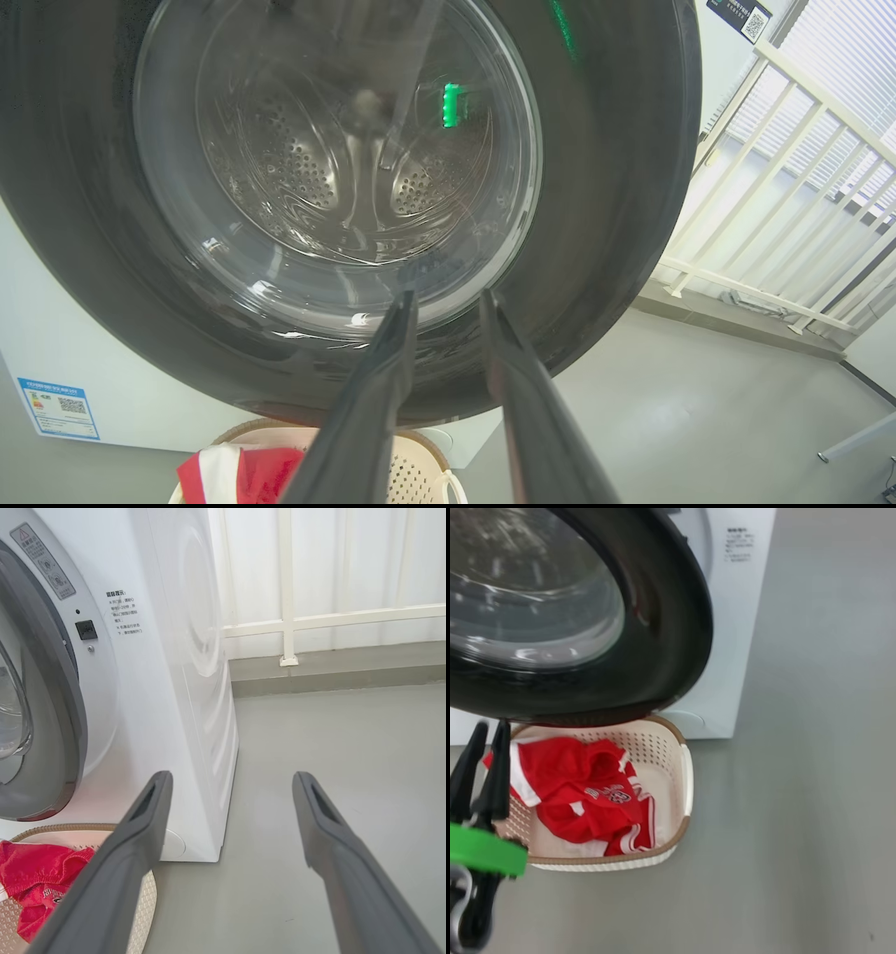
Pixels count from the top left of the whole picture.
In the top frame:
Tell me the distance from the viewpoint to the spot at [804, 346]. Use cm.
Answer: 201.1 cm.
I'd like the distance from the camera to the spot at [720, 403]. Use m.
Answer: 1.196 m.
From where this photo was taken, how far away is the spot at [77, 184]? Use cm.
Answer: 23.9 cm.
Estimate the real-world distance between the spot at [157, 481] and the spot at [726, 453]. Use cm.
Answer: 135.3 cm.
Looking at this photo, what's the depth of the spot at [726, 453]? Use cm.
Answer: 97.5 cm.
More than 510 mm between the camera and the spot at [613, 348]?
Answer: Yes.
